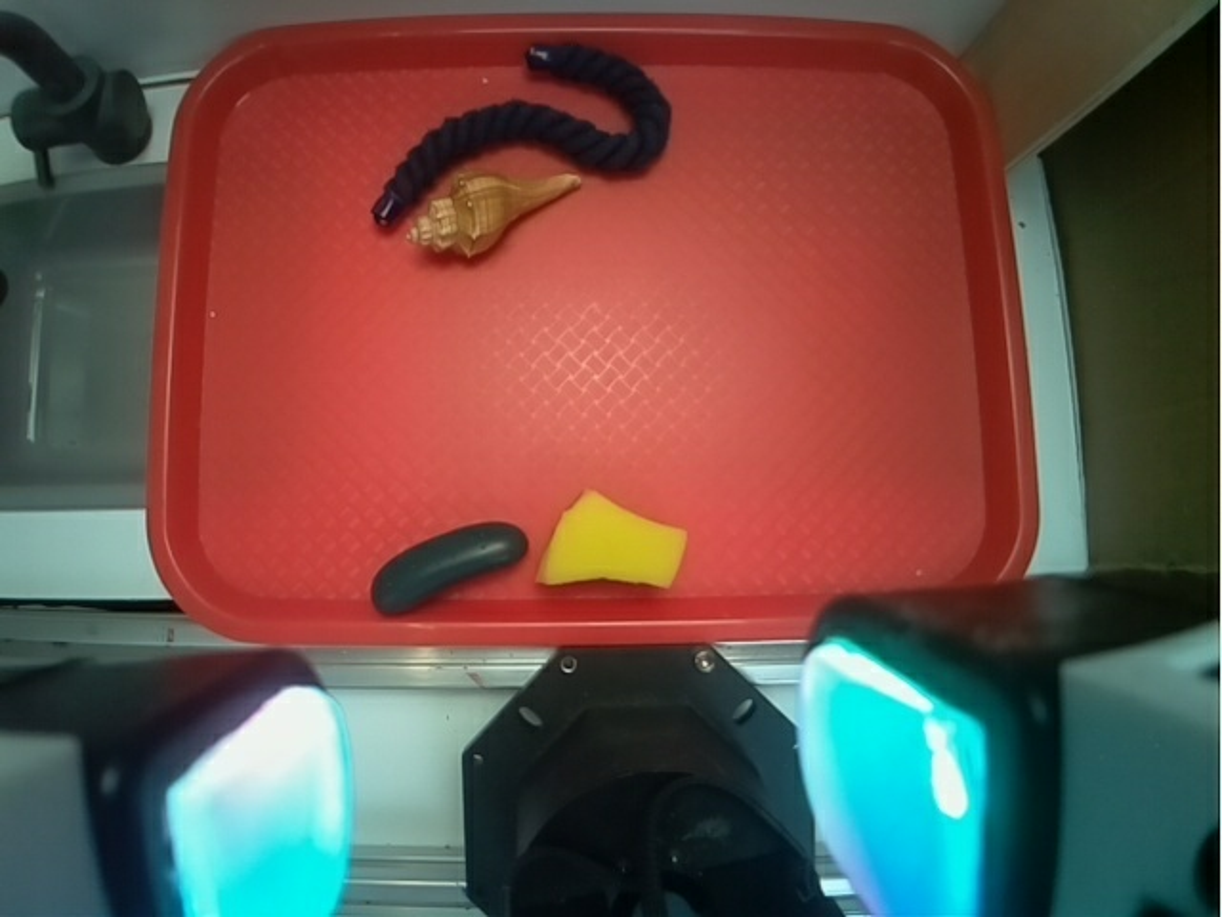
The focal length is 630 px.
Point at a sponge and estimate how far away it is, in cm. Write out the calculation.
Pixel: (600, 539)
Edge pixels: (554, 531), (672, 581)
Span in the image = sqrt((672 - 554)^2 + (581 - 531)^2) = 128 px
True span ≈ 6.2 cm
Distance from the camera = focal length * true span / span in the image = 630 * 6.2 / 128 = 30.5 cm
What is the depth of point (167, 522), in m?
0.298
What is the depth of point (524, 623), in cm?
29.6
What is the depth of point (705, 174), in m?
0.334
